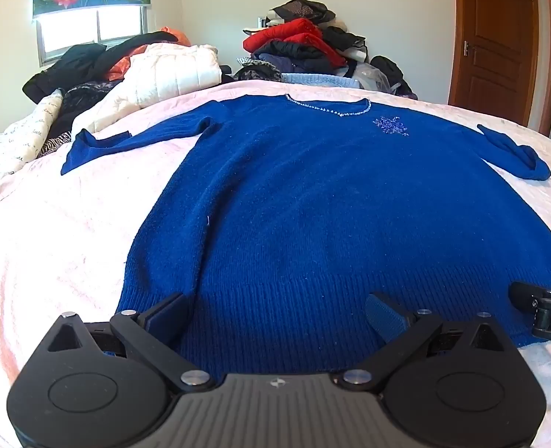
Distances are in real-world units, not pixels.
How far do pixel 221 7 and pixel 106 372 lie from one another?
3.030m

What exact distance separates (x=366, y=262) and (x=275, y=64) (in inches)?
67.77

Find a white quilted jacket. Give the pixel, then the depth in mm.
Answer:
[170,73], 641 mm

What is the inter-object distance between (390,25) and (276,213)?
2.462 m

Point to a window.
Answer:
(92, 25)

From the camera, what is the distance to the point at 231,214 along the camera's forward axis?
8.19 inches

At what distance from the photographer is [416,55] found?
1815 millimetres

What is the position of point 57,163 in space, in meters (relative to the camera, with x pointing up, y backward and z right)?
(0.111, -0.373, -0.393)

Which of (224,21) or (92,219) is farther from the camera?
(224,21)

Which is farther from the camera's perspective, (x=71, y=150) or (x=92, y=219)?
(x=71, y=150)

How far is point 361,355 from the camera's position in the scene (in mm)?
119

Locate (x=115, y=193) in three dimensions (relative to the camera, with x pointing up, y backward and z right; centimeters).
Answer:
(3.2, -24.7, -16.3)

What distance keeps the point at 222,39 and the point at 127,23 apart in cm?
98.3

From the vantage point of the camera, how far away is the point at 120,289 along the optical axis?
15.4cm

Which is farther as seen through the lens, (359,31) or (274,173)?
(359,31)

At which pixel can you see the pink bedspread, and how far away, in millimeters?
(59, 243), 185 millimeters

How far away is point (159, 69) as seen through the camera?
63.9cm

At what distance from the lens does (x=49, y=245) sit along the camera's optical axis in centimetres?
18.1

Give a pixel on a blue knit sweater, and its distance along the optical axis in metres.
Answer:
(317, 206), 0.214 metres

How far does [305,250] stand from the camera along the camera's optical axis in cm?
17.6

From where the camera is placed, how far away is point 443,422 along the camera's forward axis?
3.8cm
